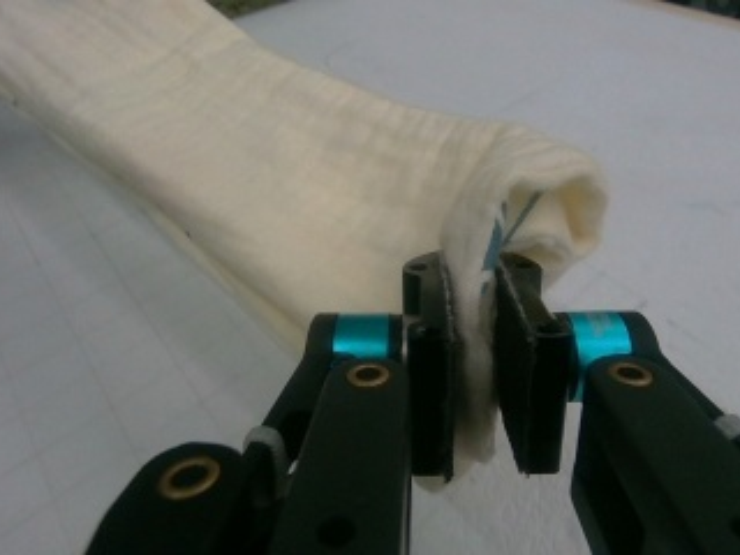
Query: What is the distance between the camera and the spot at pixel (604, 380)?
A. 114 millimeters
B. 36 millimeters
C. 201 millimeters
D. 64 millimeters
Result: D
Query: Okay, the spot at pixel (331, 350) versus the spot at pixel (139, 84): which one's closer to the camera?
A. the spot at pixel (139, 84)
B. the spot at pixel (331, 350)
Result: B
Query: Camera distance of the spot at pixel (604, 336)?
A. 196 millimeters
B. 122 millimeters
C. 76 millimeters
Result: C
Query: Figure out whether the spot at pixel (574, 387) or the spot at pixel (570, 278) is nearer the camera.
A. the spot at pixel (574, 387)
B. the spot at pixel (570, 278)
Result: A
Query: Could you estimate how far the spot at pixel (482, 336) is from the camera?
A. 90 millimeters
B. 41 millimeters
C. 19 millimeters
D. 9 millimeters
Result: A
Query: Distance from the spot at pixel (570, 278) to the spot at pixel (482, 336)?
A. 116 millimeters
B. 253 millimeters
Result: A
